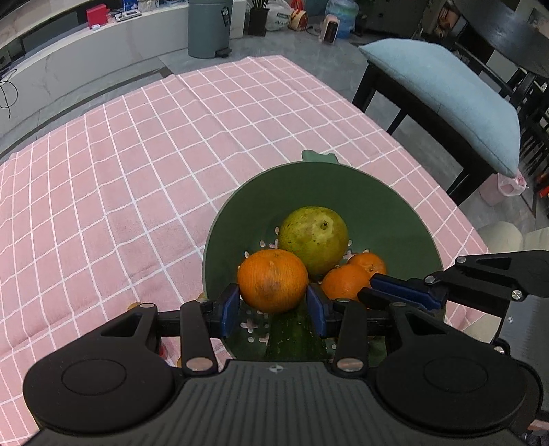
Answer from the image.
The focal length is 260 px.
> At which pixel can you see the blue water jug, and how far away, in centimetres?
Not in this picture.
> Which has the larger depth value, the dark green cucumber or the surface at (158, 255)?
surface at (158, 255)
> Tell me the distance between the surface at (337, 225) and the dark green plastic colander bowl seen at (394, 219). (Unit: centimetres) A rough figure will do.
7
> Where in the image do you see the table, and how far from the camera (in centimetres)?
(137, 171), 27 cm
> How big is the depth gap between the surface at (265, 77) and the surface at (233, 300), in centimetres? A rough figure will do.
29
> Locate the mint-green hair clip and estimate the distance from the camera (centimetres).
No mint-green hair clip in this image.
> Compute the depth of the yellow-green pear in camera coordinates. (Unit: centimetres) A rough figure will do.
20
